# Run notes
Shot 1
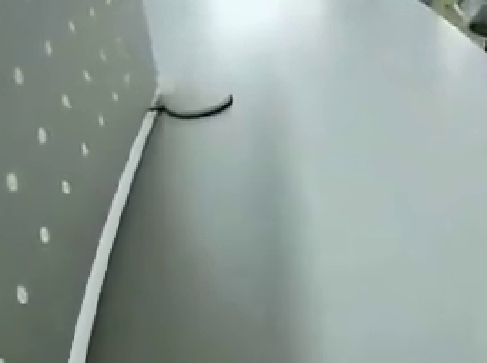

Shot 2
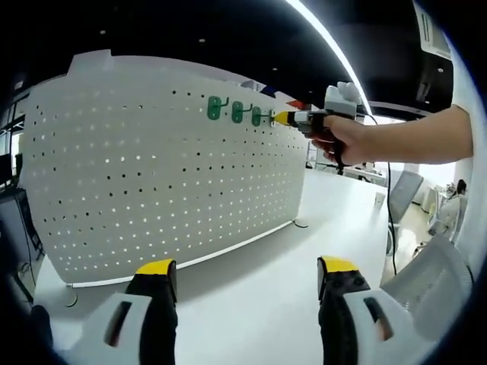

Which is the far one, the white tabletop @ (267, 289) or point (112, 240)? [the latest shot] The white tabletop @ (267, 289).
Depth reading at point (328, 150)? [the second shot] 30 centimetres.
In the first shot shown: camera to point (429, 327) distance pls 14 centimetres.
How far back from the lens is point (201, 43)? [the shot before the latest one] 40 centimetres.
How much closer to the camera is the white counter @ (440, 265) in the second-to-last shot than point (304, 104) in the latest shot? 419 centimetres.
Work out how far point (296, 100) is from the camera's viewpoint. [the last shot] 421 centimetres.
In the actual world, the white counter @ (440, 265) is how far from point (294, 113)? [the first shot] 15 centimetres.
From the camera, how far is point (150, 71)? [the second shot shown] 17 centimetres.
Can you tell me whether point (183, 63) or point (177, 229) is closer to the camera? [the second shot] Point (177, 229).
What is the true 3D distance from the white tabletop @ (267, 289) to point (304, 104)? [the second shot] 526 centimetres.
